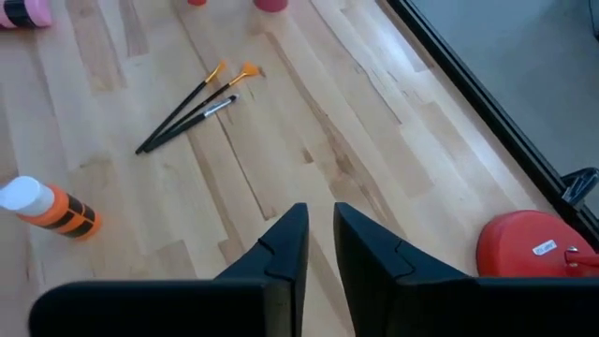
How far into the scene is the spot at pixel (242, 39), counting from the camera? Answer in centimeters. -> The spot at pixel (242, 39) sits about 45.5 cm away.
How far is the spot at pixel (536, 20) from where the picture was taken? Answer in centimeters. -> Roughly 204.2 cm from the viewpoint.
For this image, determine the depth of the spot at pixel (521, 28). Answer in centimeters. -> 198.2 cm, roughly.
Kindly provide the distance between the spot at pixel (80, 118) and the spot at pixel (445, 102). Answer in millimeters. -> It's about 497 mm.
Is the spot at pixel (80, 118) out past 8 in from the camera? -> Yes
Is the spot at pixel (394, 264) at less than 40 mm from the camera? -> No
